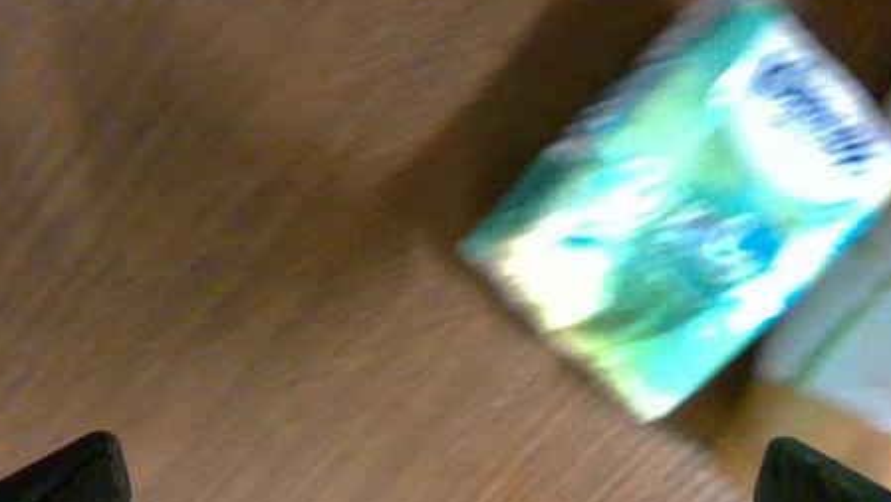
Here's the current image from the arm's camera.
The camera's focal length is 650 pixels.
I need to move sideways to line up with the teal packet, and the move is 5.0 centimeters right.
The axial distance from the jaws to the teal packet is 3.9 centimeters.
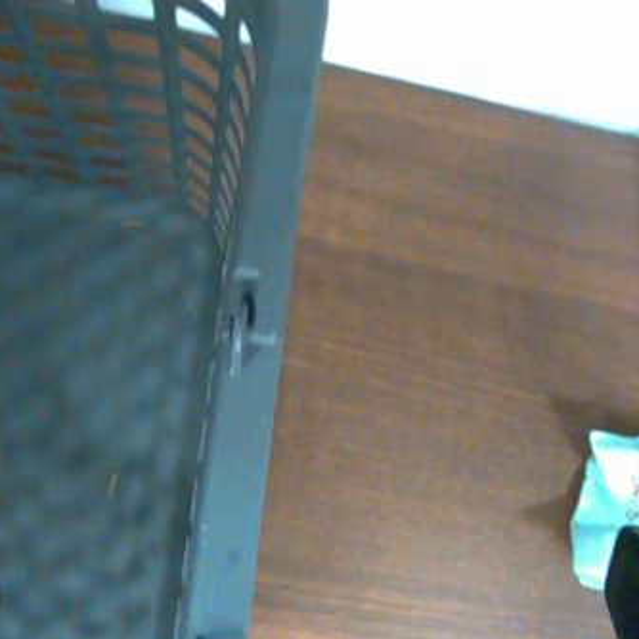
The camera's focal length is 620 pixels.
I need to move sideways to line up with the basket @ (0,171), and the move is 21.4 centimeters left.
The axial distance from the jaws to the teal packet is 28.4 centimeters.
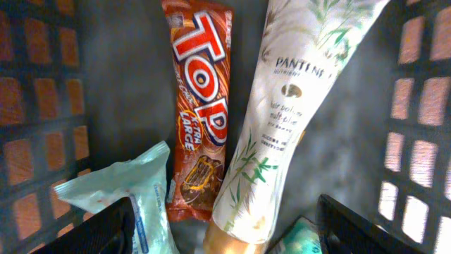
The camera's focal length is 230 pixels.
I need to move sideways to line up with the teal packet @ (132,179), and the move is 7.1 centimeters left.
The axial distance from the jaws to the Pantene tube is 7.9 centimeters.
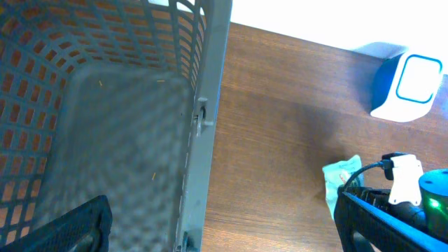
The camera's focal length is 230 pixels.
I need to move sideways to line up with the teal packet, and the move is 22.2 centimeters right.
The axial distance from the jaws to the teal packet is 28.8 centimeters.
